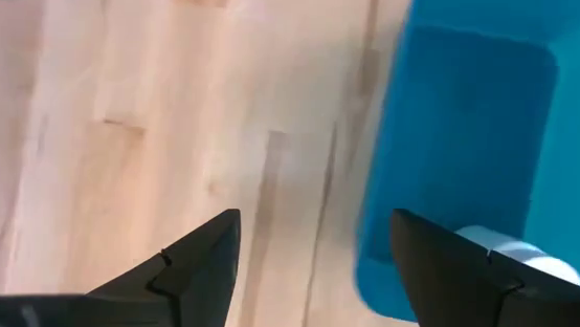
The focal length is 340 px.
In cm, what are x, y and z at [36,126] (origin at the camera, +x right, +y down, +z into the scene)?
(-18.7, -2.7, 24.9)

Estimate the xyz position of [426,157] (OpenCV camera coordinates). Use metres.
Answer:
(0.092, -0.004, 0.229)

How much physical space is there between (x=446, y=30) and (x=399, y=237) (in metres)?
0.186

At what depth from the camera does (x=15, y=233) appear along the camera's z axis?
24.9 cm

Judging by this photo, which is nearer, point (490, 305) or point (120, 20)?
point (490, 305)

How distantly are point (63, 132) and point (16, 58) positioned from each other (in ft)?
0.218

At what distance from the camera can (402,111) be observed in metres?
0.230

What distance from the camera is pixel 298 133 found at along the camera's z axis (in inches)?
9.29

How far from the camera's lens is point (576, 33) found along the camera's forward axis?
20.0cm

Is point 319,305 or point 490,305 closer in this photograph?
point 490,305

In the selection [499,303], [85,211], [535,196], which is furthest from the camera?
[85,211]

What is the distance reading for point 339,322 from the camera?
232mm

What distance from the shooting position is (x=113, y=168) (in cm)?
24.5

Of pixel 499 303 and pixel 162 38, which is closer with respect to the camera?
pixel 499 303

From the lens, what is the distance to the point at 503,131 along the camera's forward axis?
8.87 inches

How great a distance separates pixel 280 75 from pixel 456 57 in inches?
4.72

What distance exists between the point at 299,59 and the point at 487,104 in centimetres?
13.0

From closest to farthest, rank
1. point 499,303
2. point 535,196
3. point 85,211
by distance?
point 499,303
point 535,196
point 85,211

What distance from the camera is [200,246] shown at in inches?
2.98

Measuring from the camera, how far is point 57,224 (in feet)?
0.810

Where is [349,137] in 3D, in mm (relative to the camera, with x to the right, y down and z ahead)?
(40, -18, 233)

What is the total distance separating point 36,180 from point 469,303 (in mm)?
288

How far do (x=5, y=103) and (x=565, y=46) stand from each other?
1.275 ft
